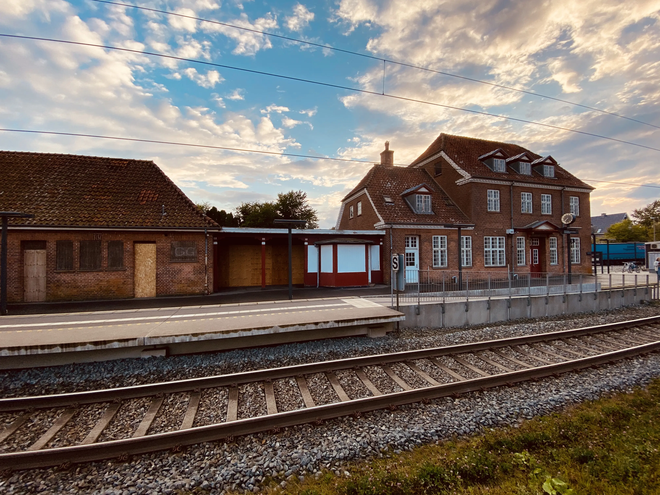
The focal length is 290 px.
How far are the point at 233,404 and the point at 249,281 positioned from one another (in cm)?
1516

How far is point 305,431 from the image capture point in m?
4.41

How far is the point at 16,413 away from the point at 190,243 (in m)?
10.7

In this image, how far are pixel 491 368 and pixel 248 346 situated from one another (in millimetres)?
6290

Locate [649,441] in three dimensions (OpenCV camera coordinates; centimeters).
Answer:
(463, 281, 412)

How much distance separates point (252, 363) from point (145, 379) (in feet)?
7.68

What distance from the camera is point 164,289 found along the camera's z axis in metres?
14.8

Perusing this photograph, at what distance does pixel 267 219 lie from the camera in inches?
1720

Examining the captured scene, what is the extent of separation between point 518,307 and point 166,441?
13463mm

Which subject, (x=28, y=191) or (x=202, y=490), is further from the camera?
(x=28, y=191)

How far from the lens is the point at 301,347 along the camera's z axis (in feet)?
26.9

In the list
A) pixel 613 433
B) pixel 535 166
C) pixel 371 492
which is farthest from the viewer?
pixel 535 166

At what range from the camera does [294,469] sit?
3691 mm

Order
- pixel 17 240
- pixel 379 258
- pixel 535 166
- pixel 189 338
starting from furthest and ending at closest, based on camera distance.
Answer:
pixel 535 166 > pixel 379 258 > pixel 17 240 > pixel 189 338

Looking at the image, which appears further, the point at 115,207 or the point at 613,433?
the point at 115,207

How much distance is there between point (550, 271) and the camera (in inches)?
904

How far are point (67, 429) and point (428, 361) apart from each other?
23.3ft

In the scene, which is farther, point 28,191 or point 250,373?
point 28,191

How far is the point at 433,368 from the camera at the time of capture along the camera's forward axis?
6.64 m

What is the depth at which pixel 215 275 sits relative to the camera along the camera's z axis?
16.3 m

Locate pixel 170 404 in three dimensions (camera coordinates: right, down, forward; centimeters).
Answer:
(-295, 289, 527)

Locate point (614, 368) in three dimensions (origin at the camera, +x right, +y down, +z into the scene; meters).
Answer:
(6.72, 2.86, 6.74)

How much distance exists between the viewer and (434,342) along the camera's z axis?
28.5 ft
